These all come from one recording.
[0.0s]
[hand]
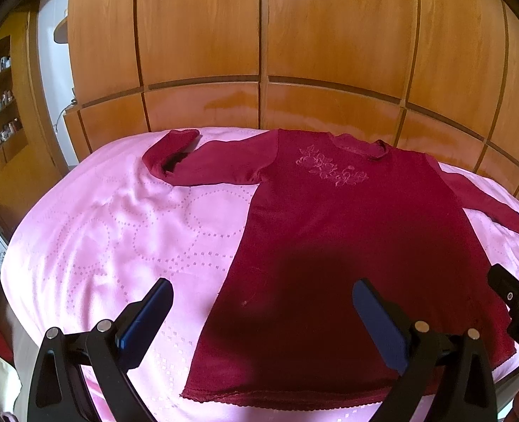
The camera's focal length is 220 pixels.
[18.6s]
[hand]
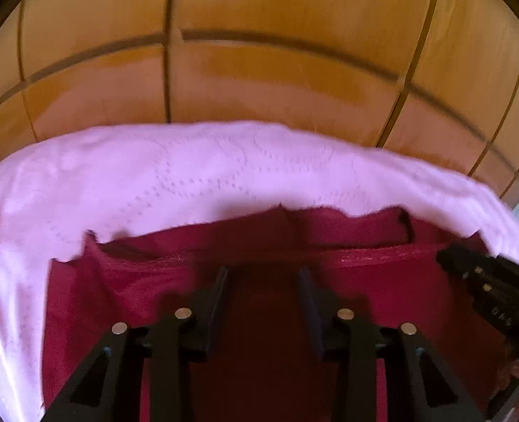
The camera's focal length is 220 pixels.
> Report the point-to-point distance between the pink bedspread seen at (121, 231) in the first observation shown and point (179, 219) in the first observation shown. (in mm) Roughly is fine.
~94mm
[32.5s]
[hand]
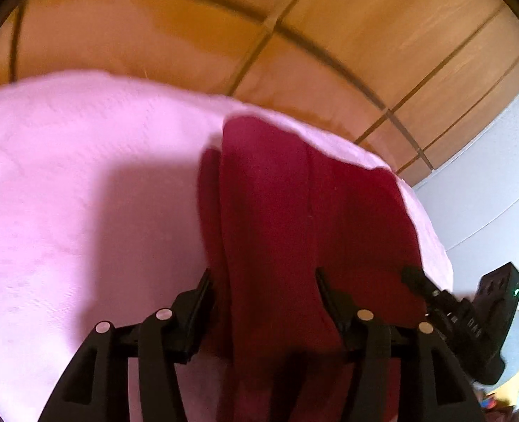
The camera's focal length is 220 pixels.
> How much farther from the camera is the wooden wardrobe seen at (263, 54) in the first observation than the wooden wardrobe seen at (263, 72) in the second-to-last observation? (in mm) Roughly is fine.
167mm
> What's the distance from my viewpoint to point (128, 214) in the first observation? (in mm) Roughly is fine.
~299mm
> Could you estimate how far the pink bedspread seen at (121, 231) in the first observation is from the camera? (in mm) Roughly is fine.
~273mm
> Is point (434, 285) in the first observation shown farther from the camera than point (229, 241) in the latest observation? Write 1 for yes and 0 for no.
1
